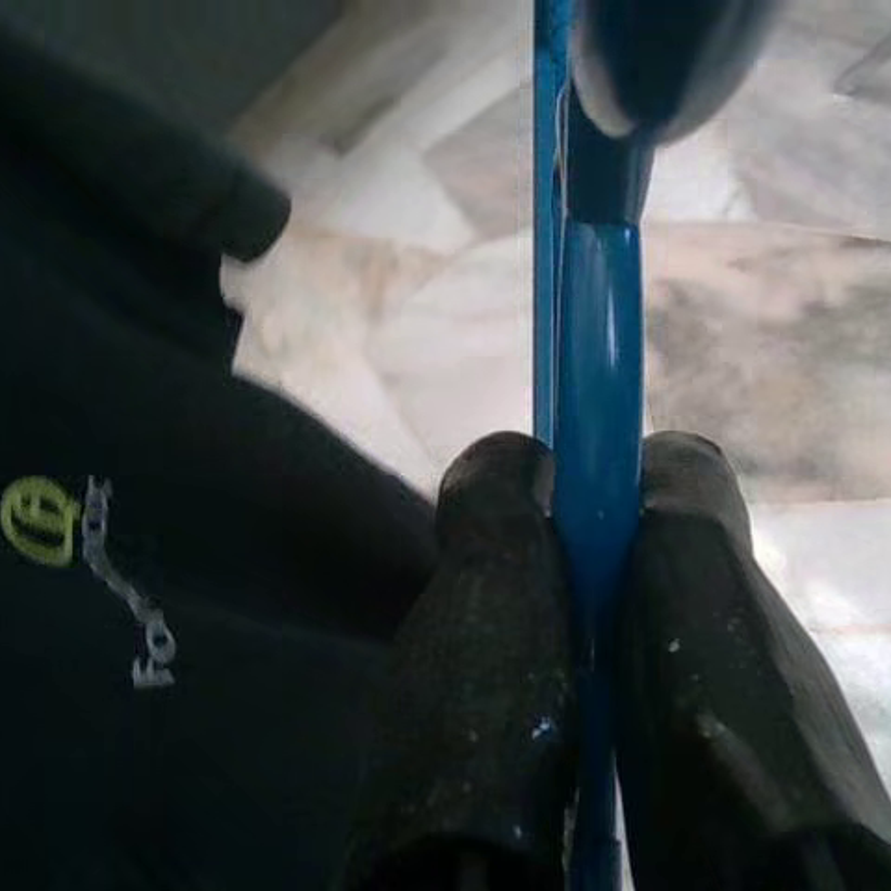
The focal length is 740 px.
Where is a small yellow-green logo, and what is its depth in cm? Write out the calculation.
Location: (39, 518)
Edge pixels: (32, 560), (44, 477)
Size in the image = sqrt((44 - 32)^2 + (560 - 477)^2) = 84 px
Actual size ≈ 2.4 cm
Depth = focal length * actual size / size in the image = 740 * 2.4 / 84 = 21.1 cm
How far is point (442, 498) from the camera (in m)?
0.090
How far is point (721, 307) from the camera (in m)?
0.810
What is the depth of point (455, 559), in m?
0.071
